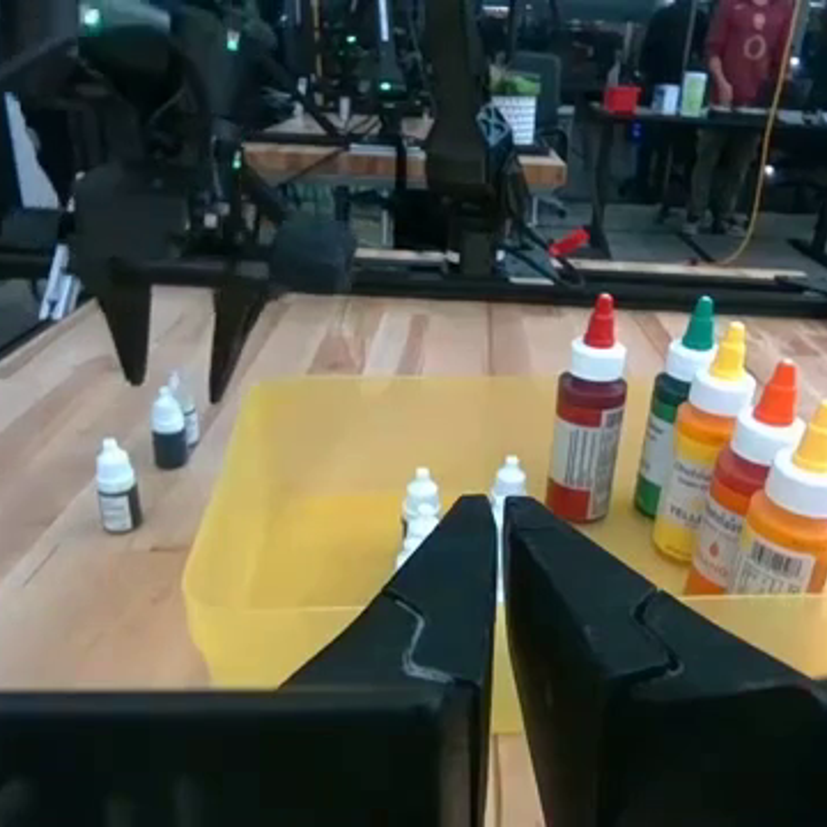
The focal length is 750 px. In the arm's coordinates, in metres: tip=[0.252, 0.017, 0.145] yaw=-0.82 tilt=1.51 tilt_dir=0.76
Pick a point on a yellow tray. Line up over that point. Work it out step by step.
Yellow tray: at (288, 570)
Spot straight below the gripper: below the image
Offset right in the image ≈ -0.083 m
Offset up in the image ≈ 0.200 m
Image right, in the arm's axes = (cos(yaw), sin(yaw)) = (cos(-0.82), sin(-0.82)) = (0.682, -0.731)
Image up, in the arm's axes = (-sin(yaw), cos(yaw)) = (0.731, 0.682)
Move = offset right × image right + offset up × image up = -0.083 × (0.682, -0.731) + 0.200 × (0.731, 0.682) = (0.090, 0.197) m
Goal = tip + move = (0.252, 0.017) + (0.090, 0.197) = (0.342, 0.214) m
Distance to move = √(0.090² + 0.197²) = 0.217 m
Lined up before moving (within 0.02 m)? 0.217 ≥ 0.02, so no
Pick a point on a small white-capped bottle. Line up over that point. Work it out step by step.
Small white-capped bottle: at (118, 504)
Spot straight below the gripper: below the image
Offset right in the image ≈ -0.170 m
Offset up in the image ≈ 0.224 m
Image right, in the arm's axes = (cos(yaw), sin(yaw)) = (cos(-0.82), sin(-0.82)) = (0.682, -0.731)
Image up, in the arm's axes = (-sin(yaw), cos(yaw)) = (0.731, 0.682)
Move = offset right × image right + offset up × image up = -0.170 × (0.682, -0.731) + 0.224 × (0.731, 0.682) = (0.048, 0.277) m
Goal = tip + move = (0.252, 0.017) + (0.048, 0.277) = (0.300, 0.294) m
Distance to move = √(0.048² + 0.277²) = 0.281 m
Lined up before moving (within 0.02 m)? 0.281 ≥ 0.02, so no
